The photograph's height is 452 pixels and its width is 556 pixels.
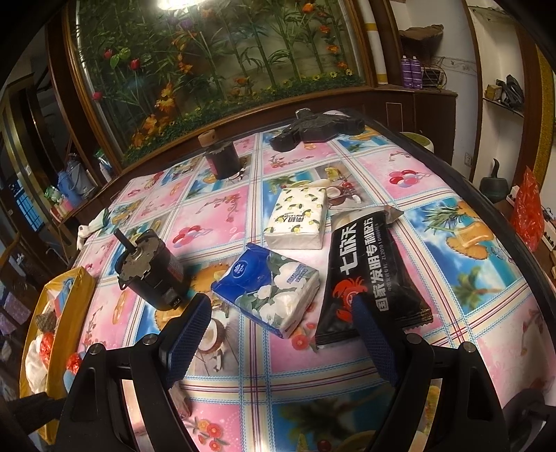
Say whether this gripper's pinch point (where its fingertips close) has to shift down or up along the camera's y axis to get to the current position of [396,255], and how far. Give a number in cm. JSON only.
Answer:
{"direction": "up", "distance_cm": 2.6}

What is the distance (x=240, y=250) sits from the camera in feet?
0.73

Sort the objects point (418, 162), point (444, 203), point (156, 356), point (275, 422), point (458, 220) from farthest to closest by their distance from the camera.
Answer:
1. point (418, 162)
2. point (444, 203)
3. point (458, 220)
4. point (275, 422)
5. point (156, 356)

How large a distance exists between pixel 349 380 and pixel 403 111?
138.8 centimetres

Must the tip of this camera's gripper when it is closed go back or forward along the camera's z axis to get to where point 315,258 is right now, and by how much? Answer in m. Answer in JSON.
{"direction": "forward", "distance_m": 0.062}

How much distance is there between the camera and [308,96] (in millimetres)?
1011

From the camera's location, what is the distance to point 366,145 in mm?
329

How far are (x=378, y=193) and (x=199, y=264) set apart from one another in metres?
0.22

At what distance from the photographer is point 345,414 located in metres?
0.10

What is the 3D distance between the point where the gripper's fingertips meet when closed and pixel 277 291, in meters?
0.02

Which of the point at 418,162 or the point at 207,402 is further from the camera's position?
the point at 418,162

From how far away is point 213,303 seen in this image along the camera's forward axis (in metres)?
0.18

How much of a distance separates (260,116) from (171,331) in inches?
48.52

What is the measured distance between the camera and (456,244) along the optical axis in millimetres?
150

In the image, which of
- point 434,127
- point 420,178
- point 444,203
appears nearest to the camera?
point 444,203

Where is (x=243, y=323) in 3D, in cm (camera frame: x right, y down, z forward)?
(-3.1, 6.9, 16.2)

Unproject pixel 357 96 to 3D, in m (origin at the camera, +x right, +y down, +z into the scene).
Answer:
(0.444, -0.839, 1.005)

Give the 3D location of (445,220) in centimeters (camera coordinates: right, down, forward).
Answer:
(16.8, -1.9, 17.2)

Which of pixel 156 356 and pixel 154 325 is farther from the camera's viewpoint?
pixel 154 325

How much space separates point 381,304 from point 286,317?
2.39 inches

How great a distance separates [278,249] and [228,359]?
0.368 feet

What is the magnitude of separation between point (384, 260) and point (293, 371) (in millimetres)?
94

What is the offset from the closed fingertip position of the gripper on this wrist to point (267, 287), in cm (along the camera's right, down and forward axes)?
(-1.1, -0.1, 2.2)

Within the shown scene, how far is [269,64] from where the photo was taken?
950 millimetres

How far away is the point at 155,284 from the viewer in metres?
0.17

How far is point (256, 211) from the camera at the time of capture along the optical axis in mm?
267
